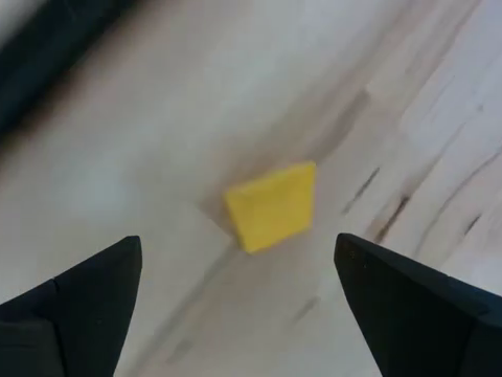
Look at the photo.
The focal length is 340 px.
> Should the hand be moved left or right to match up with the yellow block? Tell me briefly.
Right, no doubt.
